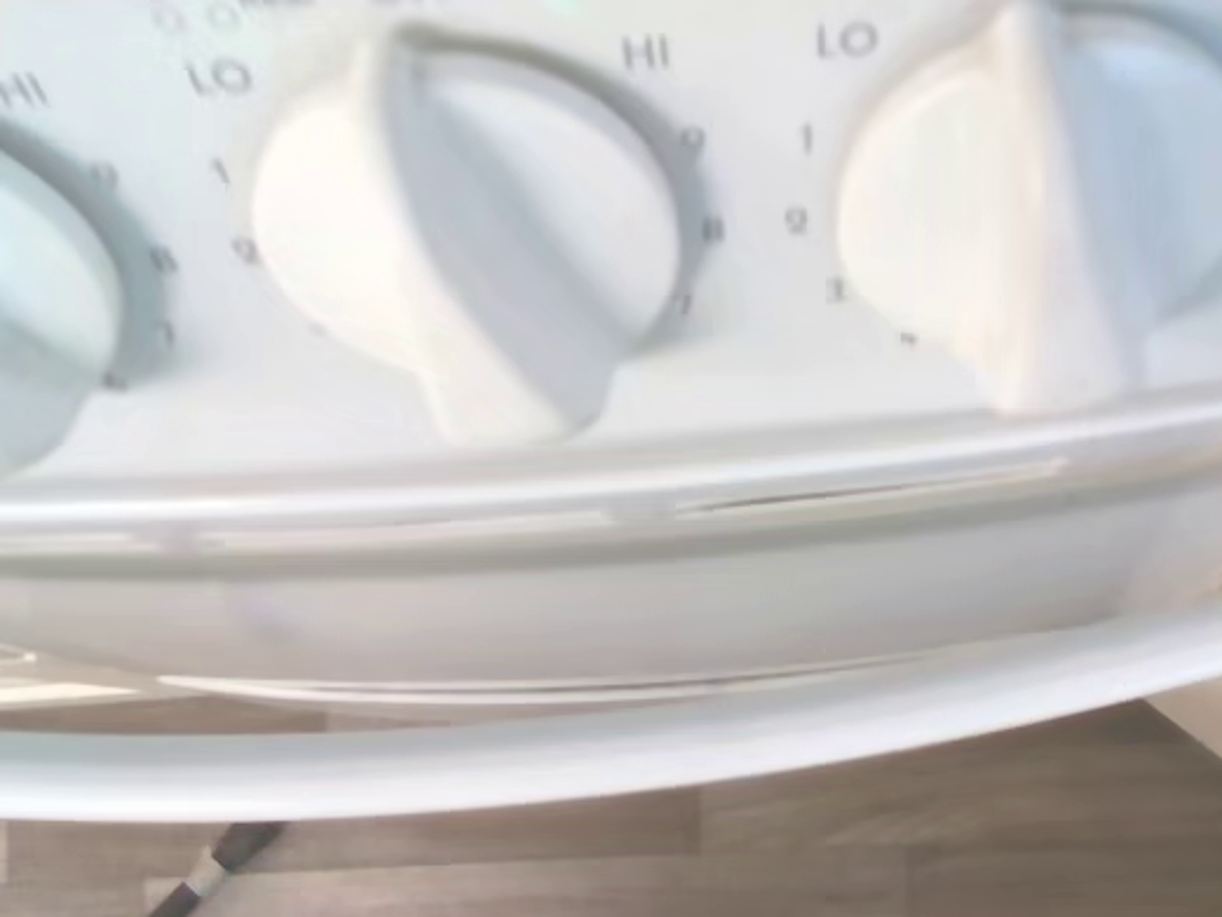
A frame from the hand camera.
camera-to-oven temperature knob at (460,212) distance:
14.9 centimetres
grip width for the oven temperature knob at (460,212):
4.8 centimetres
